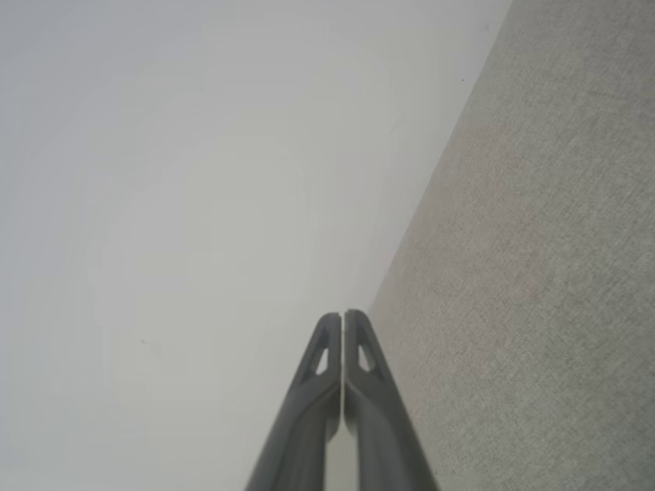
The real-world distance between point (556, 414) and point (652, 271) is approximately 75 millimeters.
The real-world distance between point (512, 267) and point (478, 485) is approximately 123 millimeters.
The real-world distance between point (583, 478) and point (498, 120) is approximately 237 millimeters.
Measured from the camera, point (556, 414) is 167 millimeters away.
